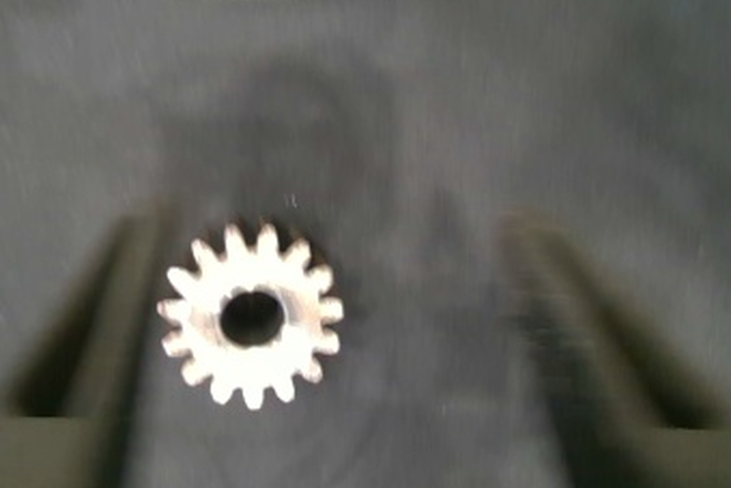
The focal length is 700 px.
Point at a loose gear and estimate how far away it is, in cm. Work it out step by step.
Location: (250, 314)
Endpoints: (164, 337), (326, 296)
Span in the image = √((326 − 164)² + (337 − 296)²) = 167 px
Actual span ≈ 4.2 cm
Depth = focal length × actual span / span in the image = 700 × 4.2 / 167 = 17.6 cm
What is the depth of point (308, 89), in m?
0.17
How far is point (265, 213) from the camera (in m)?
0.18
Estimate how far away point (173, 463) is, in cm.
19.0
